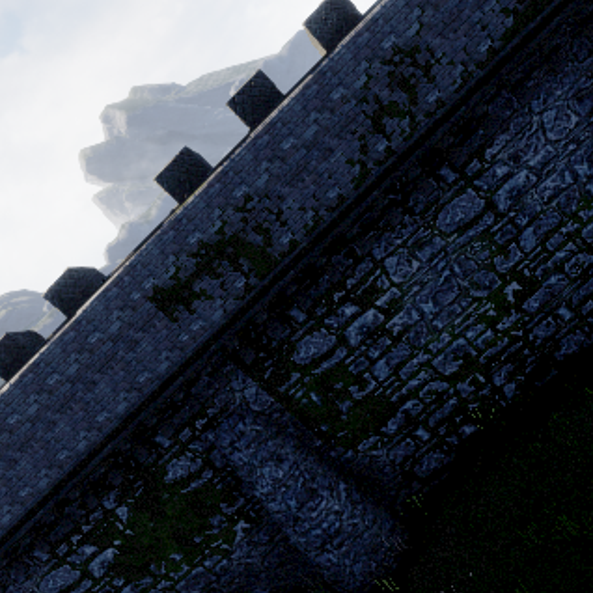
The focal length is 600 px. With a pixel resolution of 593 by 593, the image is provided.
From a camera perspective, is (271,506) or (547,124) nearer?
(547,124)

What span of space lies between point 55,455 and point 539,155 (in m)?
14.1

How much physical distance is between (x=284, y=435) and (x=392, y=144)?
25.8 ft

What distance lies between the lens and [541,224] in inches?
580

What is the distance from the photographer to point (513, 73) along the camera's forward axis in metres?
13.3

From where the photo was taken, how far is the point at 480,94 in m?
13.3

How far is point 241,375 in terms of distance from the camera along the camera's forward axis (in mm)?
15476

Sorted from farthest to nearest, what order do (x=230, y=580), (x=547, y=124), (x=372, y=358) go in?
(x=230, y=580), (x=372, y=358), (x=547, y=124)

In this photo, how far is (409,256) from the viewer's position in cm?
1479

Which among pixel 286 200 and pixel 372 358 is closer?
pixel 286 200

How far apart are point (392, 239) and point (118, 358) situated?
7279 millimetres

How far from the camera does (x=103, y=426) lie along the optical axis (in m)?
15.1

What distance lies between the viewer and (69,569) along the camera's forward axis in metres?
16.9

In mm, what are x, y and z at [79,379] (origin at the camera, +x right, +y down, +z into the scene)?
(-5257, 2038, 14715)

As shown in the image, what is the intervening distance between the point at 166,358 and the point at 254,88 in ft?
26.1

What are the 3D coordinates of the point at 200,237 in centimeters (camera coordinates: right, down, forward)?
(-217, -133, 1386)

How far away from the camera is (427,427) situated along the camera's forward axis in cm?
1627

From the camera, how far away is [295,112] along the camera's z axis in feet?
43.2

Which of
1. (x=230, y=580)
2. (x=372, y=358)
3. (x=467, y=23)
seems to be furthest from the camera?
(x=230, y=580)

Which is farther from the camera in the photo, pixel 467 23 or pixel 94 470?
pixel 94 470

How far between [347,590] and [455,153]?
11.6m

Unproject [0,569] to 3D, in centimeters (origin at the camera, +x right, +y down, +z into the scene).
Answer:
(-824, 766, 1679)

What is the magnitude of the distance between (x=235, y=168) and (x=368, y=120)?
3.12 metres
